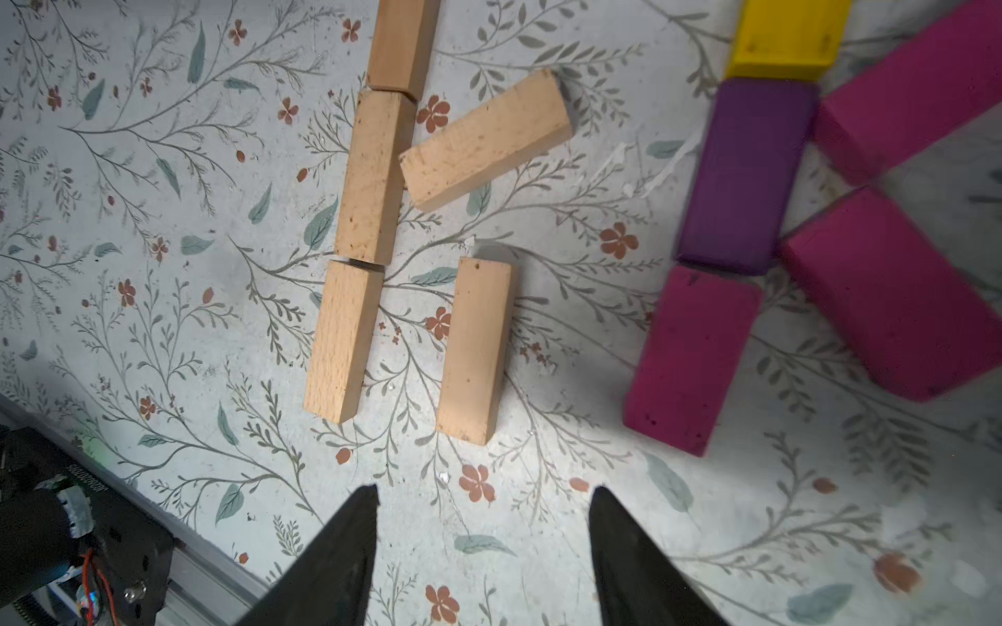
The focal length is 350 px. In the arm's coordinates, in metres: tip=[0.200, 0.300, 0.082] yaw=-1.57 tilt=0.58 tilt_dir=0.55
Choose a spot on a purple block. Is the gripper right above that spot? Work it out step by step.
Purple block: pixel (748, 173)
Going straight down, the gripper lands at: (536, 430)
Gap right in the picture ≈ 0.077 m
Gap up in the picture ≈ 0.094 m
Picture right, in the arm's axes = (cos(yaw), sin(yaw)) = (cos(-1.57), sin(-1.57)) = (0.001, -1.000)
Picture up, in the arm's axes = (-sin(yaw), cos(yaw)) = (1.000, 0.001)
Move = gap right × picture right + gap up × picture up = 0.077 × (0.001, -1.000) + 0.094 × (1.000, 0.001) = (0.094, -0.077) m
Goal = tip + move = (0.200, 0.300) + (0.094, -0.077) = (0.294, 0.223) m
Distance to move = √(0.094² + (-0.077)²) = 0.122 m
Lined up (within 0.02 m)? 0.122 ≥ 0.02, so no
